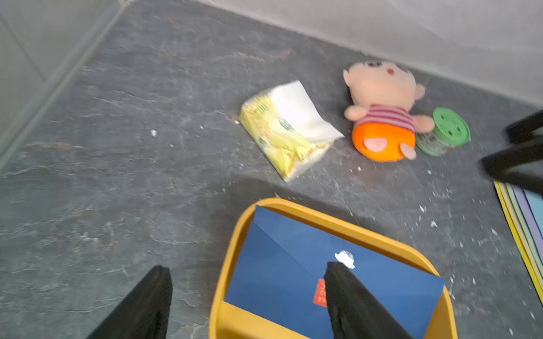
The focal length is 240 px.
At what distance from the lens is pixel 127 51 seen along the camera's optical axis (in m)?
0.382

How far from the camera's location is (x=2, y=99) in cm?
30.8

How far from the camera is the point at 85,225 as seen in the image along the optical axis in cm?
27.3

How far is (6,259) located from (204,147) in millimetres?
247

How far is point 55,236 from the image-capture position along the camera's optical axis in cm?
26.0

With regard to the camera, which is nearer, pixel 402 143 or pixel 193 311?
pixel 193 311

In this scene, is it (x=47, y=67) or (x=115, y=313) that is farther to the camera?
(x=47, y=67)

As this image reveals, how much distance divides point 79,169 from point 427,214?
0.513m

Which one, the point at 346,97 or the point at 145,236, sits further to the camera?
the point at 346,97

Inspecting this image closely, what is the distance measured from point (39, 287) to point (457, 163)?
64.2 centimetres

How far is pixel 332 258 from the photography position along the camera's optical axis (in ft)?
0.910

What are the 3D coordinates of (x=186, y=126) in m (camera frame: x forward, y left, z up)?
(0.357, 0.132, 0.064)

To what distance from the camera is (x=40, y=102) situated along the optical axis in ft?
1.176

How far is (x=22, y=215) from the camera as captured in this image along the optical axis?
258 millimetres

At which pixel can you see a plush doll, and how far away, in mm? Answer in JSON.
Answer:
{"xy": [382, 110], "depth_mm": 389}

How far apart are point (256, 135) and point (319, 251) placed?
0.171m

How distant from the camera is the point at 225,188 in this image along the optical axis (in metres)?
0.337

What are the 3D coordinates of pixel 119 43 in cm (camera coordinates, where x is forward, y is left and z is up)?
(38.4, 27.1, 21.1)

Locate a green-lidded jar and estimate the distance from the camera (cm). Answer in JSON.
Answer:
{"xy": [450, 128], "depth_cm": 43.7}
